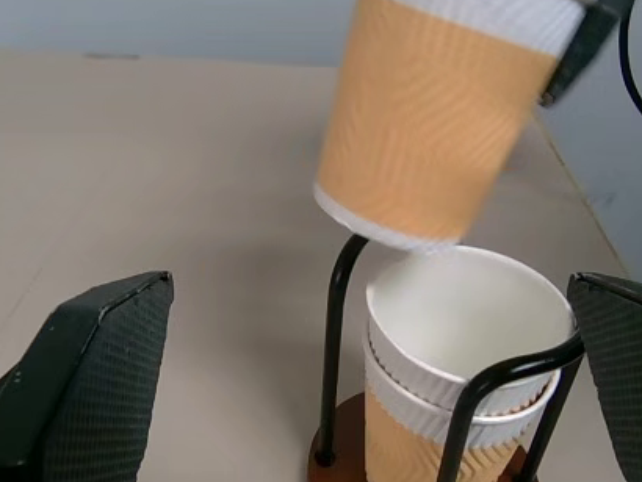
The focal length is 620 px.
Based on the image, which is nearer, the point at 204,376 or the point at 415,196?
the point at 415,196

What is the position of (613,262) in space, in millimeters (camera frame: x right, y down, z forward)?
(201, 15, 429)

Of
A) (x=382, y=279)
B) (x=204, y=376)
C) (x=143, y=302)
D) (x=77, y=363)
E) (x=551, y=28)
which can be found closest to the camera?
(x=77, y=363)

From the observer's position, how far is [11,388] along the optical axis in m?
0.064

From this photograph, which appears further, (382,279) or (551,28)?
(382,279)

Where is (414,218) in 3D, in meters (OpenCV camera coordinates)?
(0.030, -0.007, 0.203)

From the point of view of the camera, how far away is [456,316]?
0.252m

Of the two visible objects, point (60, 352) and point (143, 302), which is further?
point (143, 302)

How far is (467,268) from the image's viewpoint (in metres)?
0.248

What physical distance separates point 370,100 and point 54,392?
15.0 centimetres

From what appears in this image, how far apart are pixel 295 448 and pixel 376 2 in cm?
20.7

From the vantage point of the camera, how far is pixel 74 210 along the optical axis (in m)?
0.441

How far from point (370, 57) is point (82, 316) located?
0.140m

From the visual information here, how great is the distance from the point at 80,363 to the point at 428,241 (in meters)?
0.154

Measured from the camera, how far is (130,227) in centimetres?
43.0

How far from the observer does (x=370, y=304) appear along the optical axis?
225 millimetres

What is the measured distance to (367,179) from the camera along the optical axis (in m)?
0.202

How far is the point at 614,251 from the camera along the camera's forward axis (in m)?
0.439

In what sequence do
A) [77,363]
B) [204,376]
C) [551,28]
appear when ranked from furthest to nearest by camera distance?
[204,376], [551,28], [77,363]

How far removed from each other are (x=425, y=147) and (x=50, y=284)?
0.279 m

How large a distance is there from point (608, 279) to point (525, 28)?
0.327 ft

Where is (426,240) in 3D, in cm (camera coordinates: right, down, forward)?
(3.5, 0.0, 20.8)

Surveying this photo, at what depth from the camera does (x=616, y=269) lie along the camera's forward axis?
42.1 centimetres
